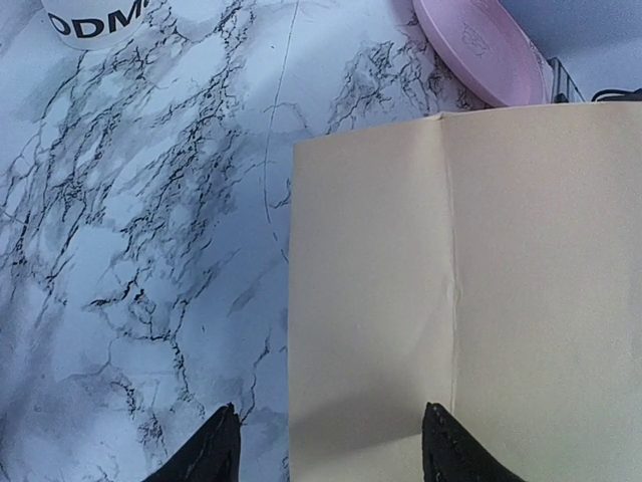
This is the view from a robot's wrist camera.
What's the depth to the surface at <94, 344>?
~13.6 cm.

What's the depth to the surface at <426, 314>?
~9.1 cm.

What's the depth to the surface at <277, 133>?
~19.3 cm.

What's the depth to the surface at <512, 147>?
~8.5 cm.

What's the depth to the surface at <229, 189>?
~17.7 cm.

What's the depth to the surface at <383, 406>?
~9.3 cm.

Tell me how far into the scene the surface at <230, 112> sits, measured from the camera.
~18.2 cm.

